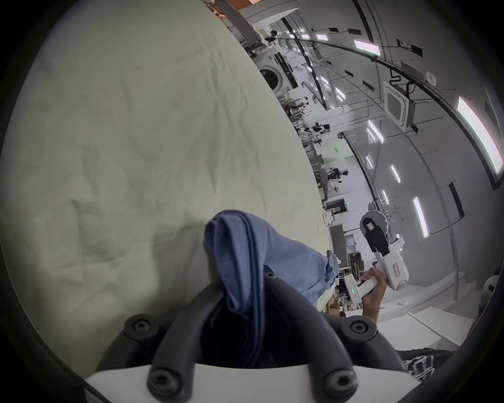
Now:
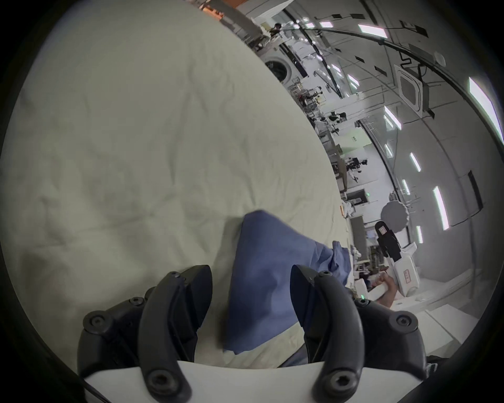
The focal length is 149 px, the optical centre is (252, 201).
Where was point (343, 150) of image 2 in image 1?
[324, 160]
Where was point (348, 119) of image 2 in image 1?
[331, 130]
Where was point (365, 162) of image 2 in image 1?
[346, 173]
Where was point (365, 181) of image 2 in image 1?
[345, 191]
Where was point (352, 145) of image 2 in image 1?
[334, 156]
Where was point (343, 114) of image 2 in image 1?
[327, 125]
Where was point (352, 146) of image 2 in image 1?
[333, 156]
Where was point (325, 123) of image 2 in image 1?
[308, 133]
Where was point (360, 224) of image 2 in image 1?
[340, 232]
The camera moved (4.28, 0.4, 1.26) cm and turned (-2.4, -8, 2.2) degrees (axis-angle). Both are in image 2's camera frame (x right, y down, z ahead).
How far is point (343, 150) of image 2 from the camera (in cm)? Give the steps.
Match in image 1: (324, 160)
Lens distortion: too large to triangulate
Depth ≈ 470.6 cm
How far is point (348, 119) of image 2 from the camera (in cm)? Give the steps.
Match in image 1: (331, 130)
Lens distortion: too large to triangulate
Depth ≈ 562.3 cm
